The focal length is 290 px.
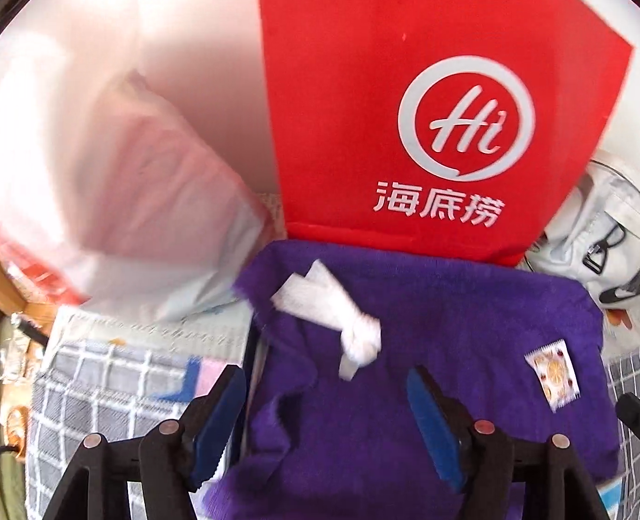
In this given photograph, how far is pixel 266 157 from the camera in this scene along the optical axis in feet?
0.856

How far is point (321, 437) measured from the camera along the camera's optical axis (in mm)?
166

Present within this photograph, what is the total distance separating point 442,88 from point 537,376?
244 millimetres

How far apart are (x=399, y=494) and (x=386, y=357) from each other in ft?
0.346

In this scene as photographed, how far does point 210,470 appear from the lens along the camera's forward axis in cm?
6.2

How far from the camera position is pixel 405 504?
13.3 cm

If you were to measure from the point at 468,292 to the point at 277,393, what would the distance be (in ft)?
0.598

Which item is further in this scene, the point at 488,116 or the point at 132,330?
the point at 132,330

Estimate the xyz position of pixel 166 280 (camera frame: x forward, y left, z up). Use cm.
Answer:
(17.1, 10.2, -1.1)

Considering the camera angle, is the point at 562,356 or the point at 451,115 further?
the point at 562,356

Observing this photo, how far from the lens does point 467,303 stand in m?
0.229

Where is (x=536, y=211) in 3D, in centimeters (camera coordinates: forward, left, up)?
(17.4, -16.7, 4.4)

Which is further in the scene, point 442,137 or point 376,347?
point 376,347

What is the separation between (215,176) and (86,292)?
113mm

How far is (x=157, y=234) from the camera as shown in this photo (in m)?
0.143

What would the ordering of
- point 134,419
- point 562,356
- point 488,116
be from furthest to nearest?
1. point 562,356
2. point 134,419
3. point 488,116

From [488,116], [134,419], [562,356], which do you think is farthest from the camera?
[562,356]

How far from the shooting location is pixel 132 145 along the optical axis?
112 mm

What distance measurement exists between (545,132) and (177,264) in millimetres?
248

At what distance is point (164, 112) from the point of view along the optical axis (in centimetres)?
13.7

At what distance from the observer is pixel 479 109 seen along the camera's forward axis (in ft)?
0.406

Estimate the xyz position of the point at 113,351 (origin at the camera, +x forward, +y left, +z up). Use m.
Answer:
(0.196, 0.186, -0.074)

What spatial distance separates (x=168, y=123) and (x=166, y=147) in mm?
18
